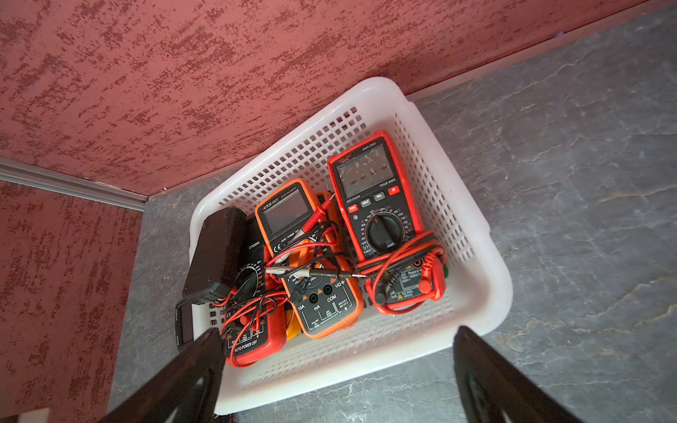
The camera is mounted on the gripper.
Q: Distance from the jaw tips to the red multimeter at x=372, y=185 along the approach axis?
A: Around 7.0 in
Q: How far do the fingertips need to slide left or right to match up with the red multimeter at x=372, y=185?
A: Right by 1.5 in
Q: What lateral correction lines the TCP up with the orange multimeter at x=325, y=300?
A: Left by 0.4 in
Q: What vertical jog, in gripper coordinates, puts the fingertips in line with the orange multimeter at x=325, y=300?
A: Down by 4.6 in
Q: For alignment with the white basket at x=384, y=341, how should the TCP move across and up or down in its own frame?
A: Right by 1.8 in, down by 4.4 in
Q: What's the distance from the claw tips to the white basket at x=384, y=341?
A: Around 5.8 in
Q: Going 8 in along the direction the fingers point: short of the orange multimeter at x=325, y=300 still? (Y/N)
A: N
